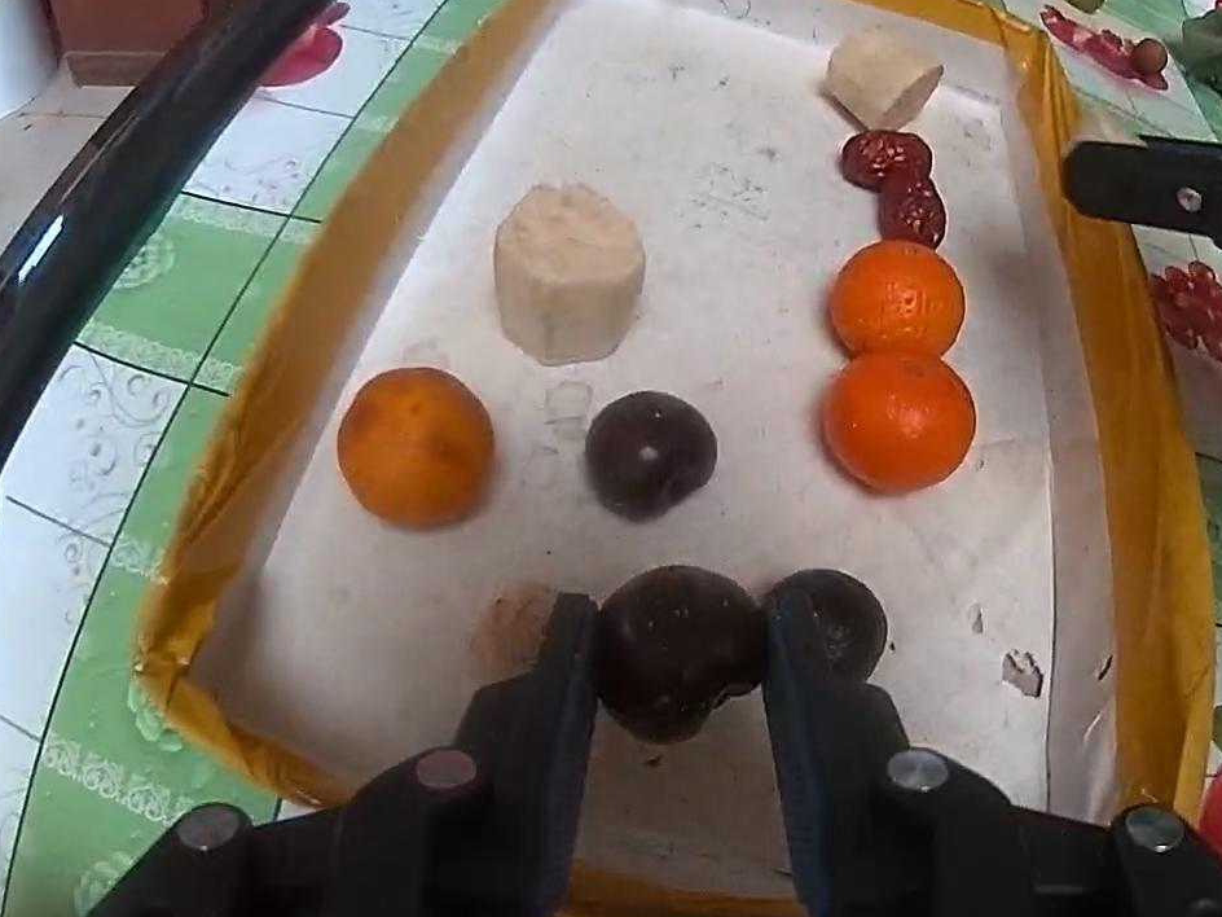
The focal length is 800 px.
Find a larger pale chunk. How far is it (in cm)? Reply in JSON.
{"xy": [570, 288], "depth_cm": 16.7}
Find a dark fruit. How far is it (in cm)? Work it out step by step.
Pixel: (651, 456)
Edge pixels: (590, 487), (703, 416)
Size in the image = √((703 - 590)² + (487 - 416)²) = 133 px
Actual size ≈ 2.8 cm
Distance = focal length · actual size / size in the image = 800 · 2.8 / 133 = 16.8 cm
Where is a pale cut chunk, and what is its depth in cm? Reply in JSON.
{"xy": [880, 74], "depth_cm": 24.3}
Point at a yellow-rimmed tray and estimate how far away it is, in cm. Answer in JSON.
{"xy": [1156, 350], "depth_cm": 16.9}
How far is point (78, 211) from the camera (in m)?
0.18
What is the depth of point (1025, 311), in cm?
23.0
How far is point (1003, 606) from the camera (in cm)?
17.4
